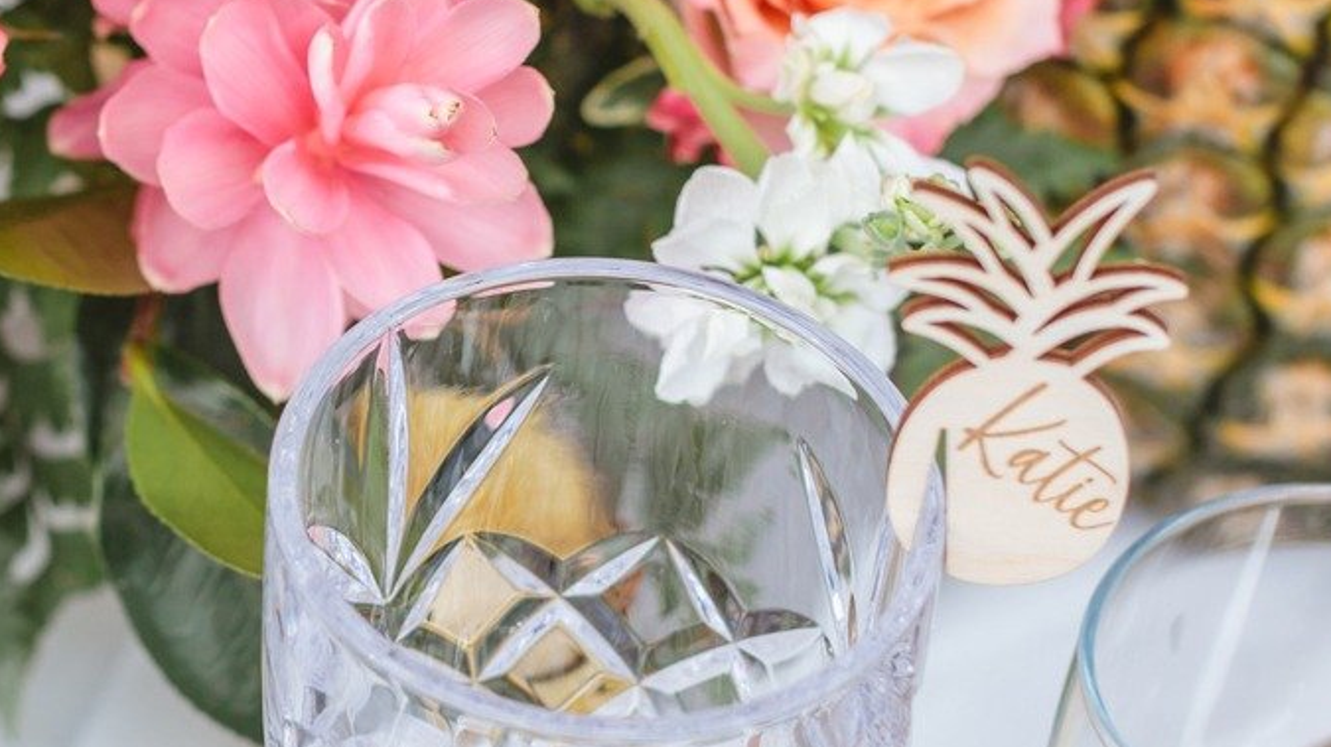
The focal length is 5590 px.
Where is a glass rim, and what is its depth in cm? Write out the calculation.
Pixel: (495, 698)
Opposite edges: (267, 462), (937, 580)
Size in the image = sqrt((937 - 267)^2 + (580 - 462)^2) = 680 px
Real size: about 8.0 cm
Distance from the camera = focal length * real size / size in the image = 5590 * 8.0 / 680 = 65.8 cm
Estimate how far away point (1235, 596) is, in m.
0.733
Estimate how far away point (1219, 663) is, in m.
0.735
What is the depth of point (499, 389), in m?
0.702
